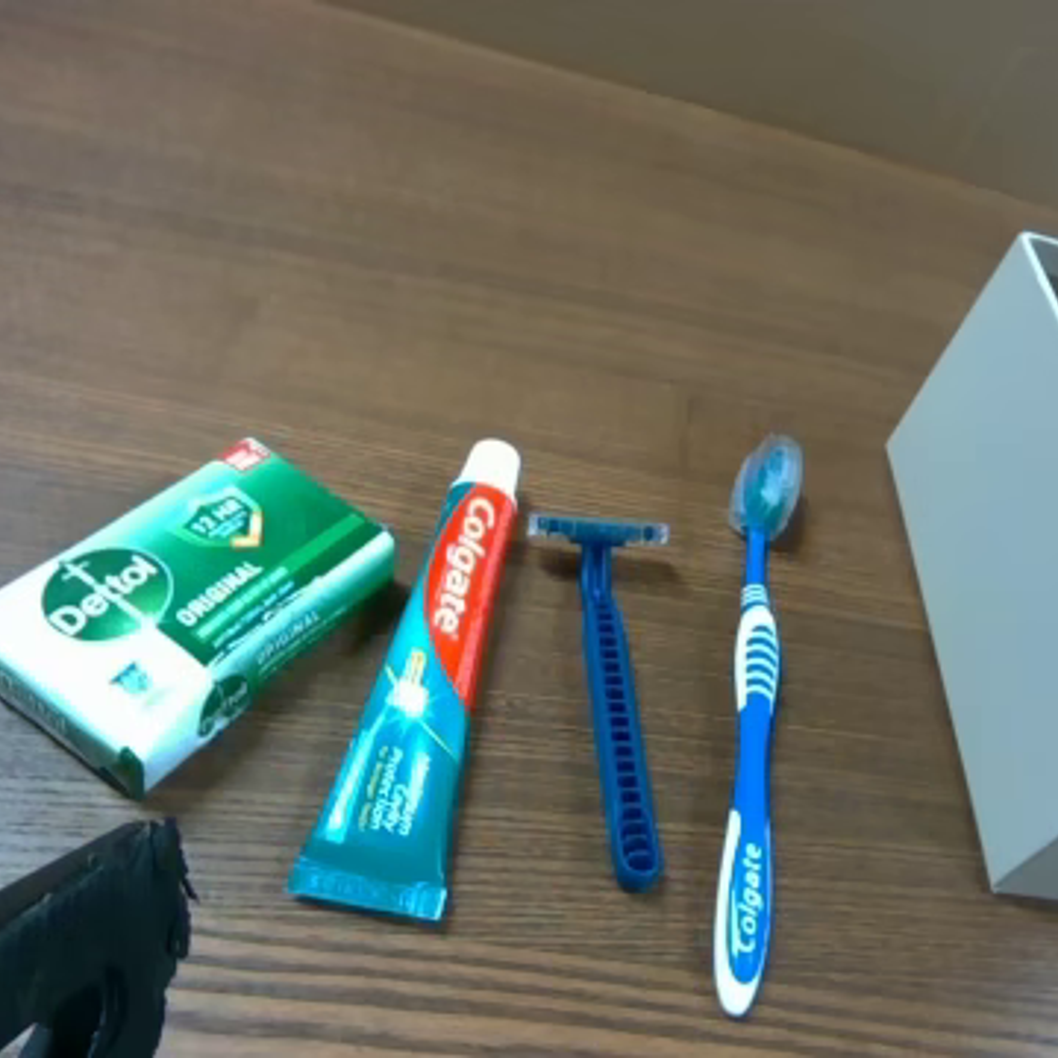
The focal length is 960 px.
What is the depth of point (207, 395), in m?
0.31
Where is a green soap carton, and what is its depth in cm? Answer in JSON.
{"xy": [127, 645], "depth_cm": 21.3}
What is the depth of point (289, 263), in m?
0.37
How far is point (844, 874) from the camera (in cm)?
25.7
